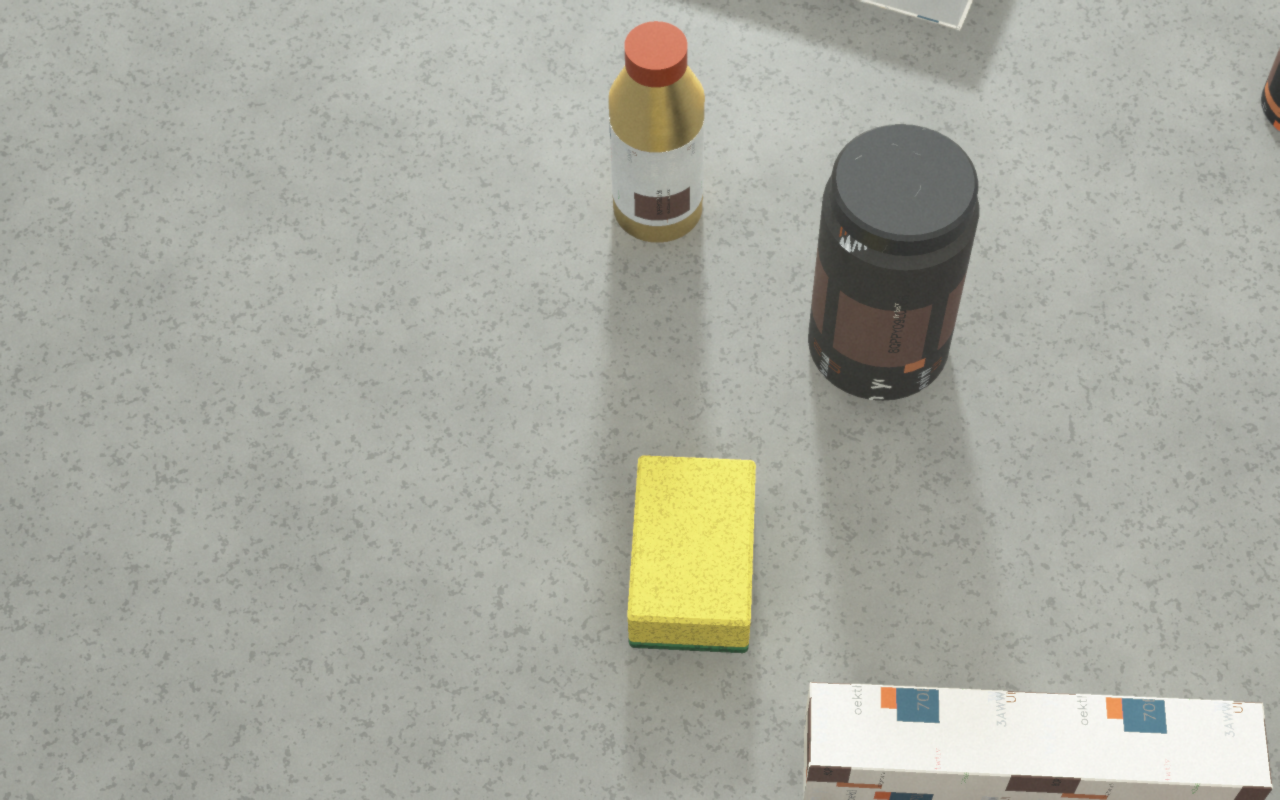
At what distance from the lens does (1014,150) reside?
1.059 meters

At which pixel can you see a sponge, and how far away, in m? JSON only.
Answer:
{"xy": [692, 554], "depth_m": 0.902}

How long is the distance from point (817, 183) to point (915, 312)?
6.47 inches

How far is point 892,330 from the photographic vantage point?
91.9cm

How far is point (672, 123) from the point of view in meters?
0.953

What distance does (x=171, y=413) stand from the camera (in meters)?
0.983

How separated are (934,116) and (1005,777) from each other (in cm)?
39.3

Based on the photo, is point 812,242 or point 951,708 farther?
point 812,242

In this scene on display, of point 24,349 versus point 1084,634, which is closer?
point 1084,634

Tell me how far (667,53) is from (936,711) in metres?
0.329

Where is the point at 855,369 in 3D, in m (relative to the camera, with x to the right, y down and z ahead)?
(0.104, -0.015, 0.955)

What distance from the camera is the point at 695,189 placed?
39.71 inches

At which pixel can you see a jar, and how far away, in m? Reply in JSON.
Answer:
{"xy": [892, 260], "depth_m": 0.876}

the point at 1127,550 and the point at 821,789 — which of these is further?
the point at 1127,550

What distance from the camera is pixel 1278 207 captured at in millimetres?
1037

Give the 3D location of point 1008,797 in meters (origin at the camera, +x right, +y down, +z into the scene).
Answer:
(0.160, 0.172, 0.855)

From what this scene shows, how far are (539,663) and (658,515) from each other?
0.088 m

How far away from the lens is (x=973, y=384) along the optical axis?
3.230ft

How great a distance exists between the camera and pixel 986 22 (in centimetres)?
110.6
